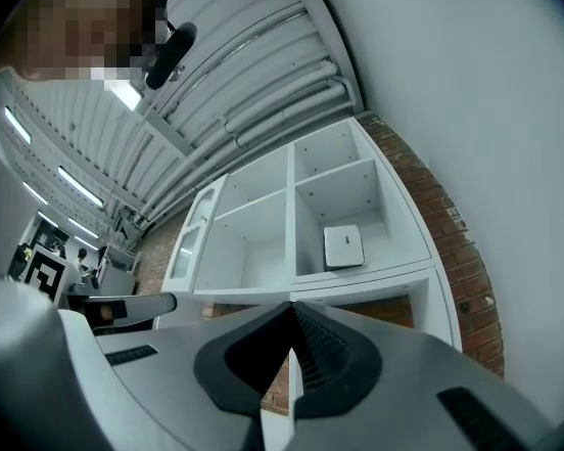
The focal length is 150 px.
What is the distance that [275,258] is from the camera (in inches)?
28.45

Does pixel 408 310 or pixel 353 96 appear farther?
pixel 353 96

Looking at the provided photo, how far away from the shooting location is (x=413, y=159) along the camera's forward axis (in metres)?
0.641

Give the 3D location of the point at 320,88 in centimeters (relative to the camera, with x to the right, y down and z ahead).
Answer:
(29.1, -113.0, 100.0)

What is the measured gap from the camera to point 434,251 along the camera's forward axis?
215 mm

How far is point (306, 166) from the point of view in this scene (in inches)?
29.93

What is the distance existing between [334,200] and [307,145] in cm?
33.7

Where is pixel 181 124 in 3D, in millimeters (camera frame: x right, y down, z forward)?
(-1188, -1159, 1459)

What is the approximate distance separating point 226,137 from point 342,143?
1.245 meters

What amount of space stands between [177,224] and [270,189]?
178.8 centimetres

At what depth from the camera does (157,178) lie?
2.102 m

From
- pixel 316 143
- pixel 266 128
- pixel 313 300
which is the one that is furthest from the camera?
pixel 266 128

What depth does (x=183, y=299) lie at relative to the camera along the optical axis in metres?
0.735

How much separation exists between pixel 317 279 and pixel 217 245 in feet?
1.760

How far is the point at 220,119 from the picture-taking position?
4.697 ft

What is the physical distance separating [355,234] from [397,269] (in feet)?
0.360

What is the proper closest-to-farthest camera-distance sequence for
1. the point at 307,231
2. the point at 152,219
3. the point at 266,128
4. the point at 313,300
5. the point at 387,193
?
the point at 313,300, the point at 387,193, the point at 307,231, the point at 266,128, the point at 152,219

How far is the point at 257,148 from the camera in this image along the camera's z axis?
1451mm

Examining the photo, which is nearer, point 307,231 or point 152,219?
point 307,231

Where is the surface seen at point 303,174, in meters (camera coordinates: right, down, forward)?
(0.096, -0.228, 0.665)

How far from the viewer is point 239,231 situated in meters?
0.768

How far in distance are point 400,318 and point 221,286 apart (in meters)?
0.717

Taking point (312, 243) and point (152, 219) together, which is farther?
point (152, 219)
